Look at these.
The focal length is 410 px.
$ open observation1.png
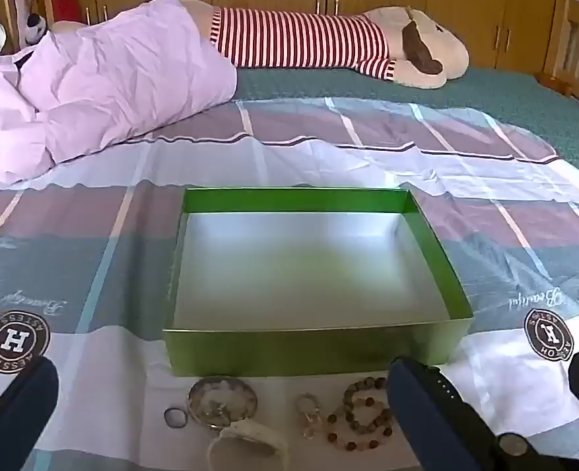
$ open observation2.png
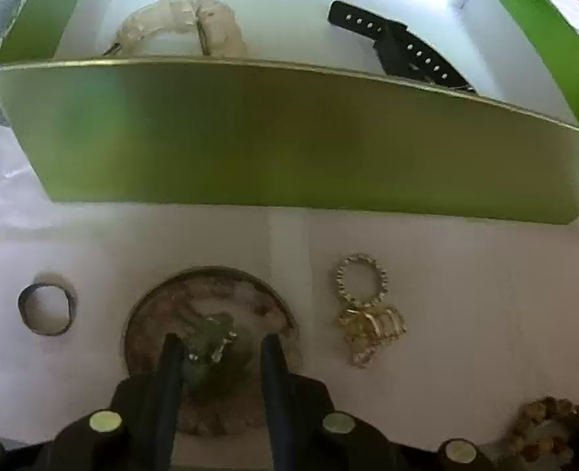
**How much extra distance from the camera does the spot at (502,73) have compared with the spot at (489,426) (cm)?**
Depth difference is 10.5 centimeters.

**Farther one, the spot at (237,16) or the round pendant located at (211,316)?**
the spot at (237,16)

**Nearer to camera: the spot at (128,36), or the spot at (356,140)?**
I'd say the spot at (356,140).

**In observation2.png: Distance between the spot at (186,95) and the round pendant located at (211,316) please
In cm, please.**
The distance is about 7.4 centimeters.

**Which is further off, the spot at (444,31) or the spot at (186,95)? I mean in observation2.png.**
the spot at (444,31)

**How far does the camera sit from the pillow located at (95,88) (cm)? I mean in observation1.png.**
Approximately 62.9 centimeters.

